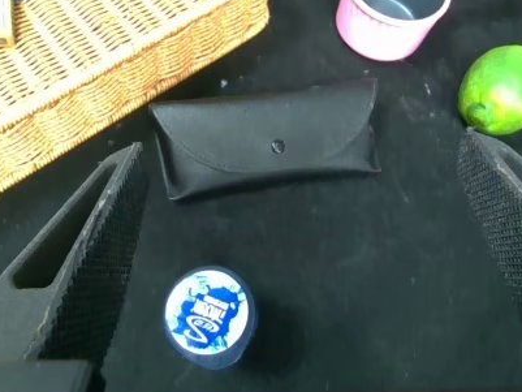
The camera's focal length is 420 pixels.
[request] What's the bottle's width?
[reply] 4.7 centimeters
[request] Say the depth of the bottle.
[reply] 20.9 centimeters
